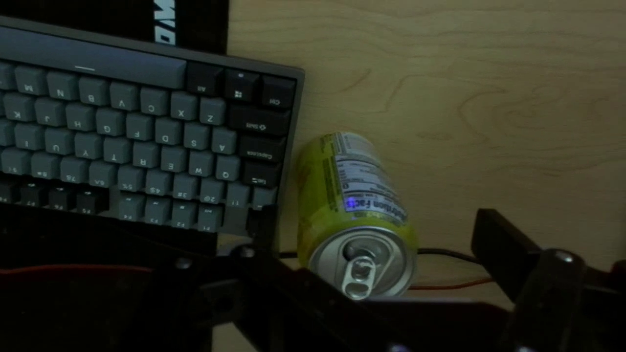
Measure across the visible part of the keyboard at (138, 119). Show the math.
True size ≈ 13.1 cm
Edges: (122, 219), (152, 43)
Size in the image = √((152 − 122)² + (219 − 43)²) = 179 px
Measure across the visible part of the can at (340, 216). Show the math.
True size ≈ 6.1 cm
Edges: (298, 217), (406, 215)
Size in the image = √((406 − 298)² + (217 − 215)²) = 108 px
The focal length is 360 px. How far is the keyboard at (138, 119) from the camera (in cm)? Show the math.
Distance = focal length × true size ÷ size in the image = 360 × 13.1 ÷ 179 = 26.3 cm
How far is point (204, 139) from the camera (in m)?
0.26
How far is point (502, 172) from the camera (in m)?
0.30
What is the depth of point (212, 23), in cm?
25.0
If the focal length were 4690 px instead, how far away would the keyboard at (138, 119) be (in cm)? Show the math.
Distance = focal length × true size ÷ size in the image = 4690 × 13.1 ÷ 179 = 343.2 cm
